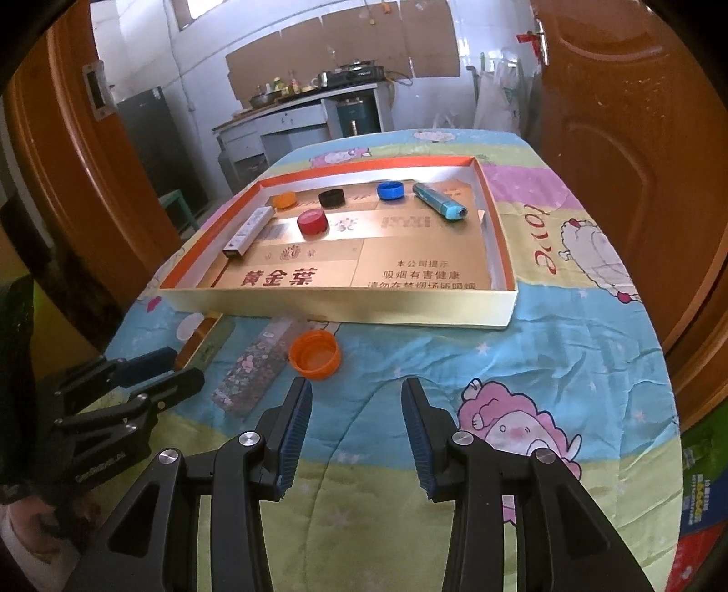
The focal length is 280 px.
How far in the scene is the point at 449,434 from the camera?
0.08 m

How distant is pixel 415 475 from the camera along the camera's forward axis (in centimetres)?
11.6

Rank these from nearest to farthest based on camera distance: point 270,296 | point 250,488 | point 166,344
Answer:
point 250,488 → point 270,296 → point 166,344

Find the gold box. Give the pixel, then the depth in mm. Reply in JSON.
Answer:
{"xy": [205, 342], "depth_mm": 189}

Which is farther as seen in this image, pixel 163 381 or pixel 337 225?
pixel 337 225

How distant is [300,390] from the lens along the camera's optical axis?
0.11 m

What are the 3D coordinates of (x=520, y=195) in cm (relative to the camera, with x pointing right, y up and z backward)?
(18.4, 13.3, -26.3)

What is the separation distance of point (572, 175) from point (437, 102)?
1.39m

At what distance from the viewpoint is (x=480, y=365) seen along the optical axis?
0.14 metres

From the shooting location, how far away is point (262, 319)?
0.21m

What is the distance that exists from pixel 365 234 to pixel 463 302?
127 mm

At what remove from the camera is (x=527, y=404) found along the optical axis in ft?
0.41

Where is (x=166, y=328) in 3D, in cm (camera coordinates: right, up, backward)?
(-19.0, -1.6, -22.9)

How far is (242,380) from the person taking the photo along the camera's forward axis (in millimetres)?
154

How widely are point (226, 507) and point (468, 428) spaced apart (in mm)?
115

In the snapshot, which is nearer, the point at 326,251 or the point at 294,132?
the point at 326,251

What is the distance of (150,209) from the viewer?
0.29m

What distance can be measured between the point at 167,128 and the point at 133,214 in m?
2.63

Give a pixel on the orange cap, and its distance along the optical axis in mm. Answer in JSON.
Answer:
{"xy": [315, 354], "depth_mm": 172}
